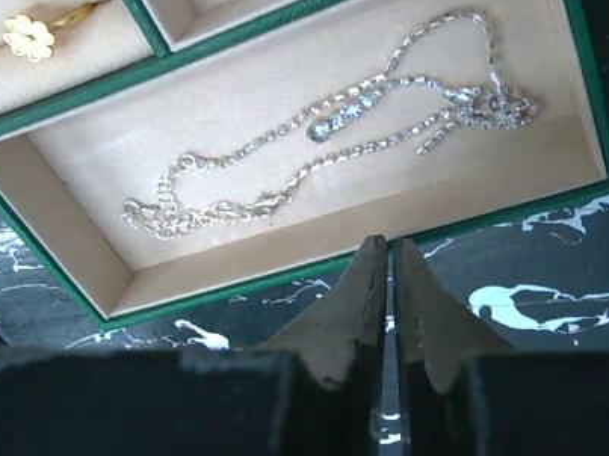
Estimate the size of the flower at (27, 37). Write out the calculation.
True size ≈ 1.1 cm
Edges: (3, 35), (53, 41)
Size in the image = sqrt((53 - 3)^2 + (41 - 35)^2) = 50 px
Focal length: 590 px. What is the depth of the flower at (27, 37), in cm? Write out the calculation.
Distance = focal length * true size / size in the image = 590 * 1.1 / 50 = 13.0 cm
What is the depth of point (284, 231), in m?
0.174
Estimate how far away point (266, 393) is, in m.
0.033
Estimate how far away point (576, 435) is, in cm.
3.1
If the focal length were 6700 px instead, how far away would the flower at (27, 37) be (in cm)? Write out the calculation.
Distance = focal length * true size / size in the image = 6700 * 1.1 / 50 = 147.4 cm
